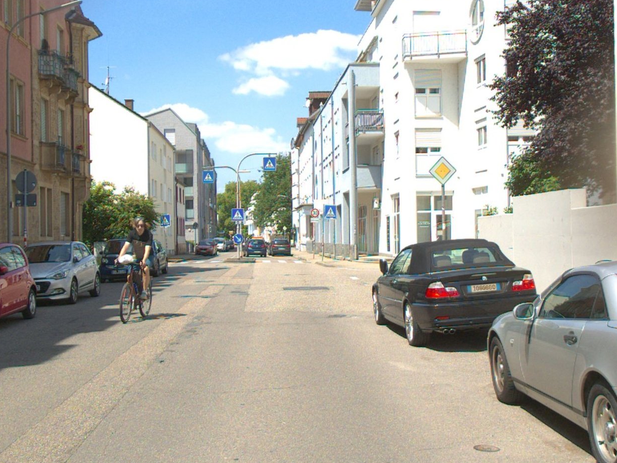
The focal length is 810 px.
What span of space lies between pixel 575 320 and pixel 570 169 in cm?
1471

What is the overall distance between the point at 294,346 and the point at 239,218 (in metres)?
39.0

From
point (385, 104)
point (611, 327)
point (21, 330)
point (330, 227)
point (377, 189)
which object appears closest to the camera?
point (611, 327)

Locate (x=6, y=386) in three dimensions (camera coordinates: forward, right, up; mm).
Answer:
(8195, -3120, -1525)

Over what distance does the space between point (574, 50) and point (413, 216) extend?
22.0 m

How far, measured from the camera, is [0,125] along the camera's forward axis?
26.1 meters

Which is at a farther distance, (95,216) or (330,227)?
(330,227)

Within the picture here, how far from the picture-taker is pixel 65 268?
18.7 metres

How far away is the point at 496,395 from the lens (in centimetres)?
772

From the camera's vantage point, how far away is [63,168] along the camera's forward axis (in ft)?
103

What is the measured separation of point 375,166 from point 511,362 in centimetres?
3899

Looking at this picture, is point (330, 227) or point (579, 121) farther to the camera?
point (330, 227)

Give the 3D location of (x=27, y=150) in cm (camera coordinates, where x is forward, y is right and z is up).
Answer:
(2908, -1030, 284)

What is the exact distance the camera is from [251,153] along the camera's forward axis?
4958 centimetres

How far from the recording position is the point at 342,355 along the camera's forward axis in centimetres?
1043

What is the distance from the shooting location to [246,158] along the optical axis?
50.0 m

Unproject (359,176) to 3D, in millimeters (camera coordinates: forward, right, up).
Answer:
(45969, 2895, 2961)

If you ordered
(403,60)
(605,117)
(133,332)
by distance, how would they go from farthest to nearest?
(403,60) > (605,117) > (133,332)

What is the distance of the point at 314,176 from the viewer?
69.7 metres

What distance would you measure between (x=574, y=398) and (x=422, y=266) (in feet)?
17.8

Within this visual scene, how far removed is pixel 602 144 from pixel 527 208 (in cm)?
349

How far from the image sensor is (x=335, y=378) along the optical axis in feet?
28.2

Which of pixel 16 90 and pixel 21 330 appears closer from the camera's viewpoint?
pixel 21 330
